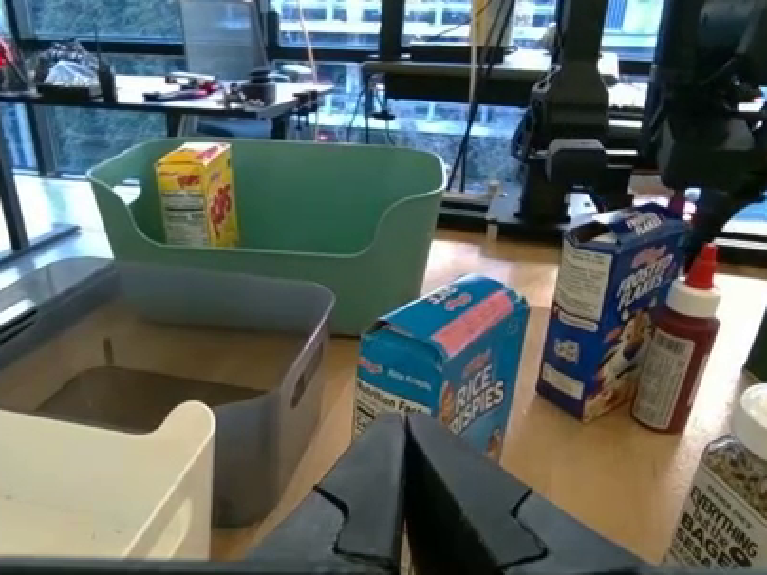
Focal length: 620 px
Looking at this image, is the blue cereal box at (621, 259) narrow enough for a gripper whose fingers open to 98mm? Reply YES or NO. Answer: YES
Measured against the blue cereal box at (621, 259), does the teal bin at (338, 202) sit left or right in the frame? Answer: left
Is the blue cereal box at (621, 259) to the right of the grey bin at (111, 338) or to the left of it, in the image? Answer: right
Is the blue cereal box at (621, 259) farther from the camera or closer to it than the teal bin at (338, 202)? Answer: closer
